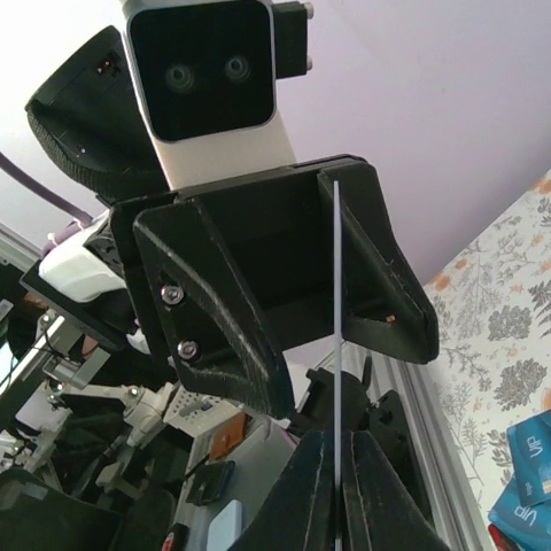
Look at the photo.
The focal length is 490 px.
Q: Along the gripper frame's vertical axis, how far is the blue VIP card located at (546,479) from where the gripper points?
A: The gripper should go 26.3 centimeters down.
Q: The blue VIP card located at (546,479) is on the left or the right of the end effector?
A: Right, that's it.
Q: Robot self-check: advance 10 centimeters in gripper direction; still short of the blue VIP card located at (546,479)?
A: yes
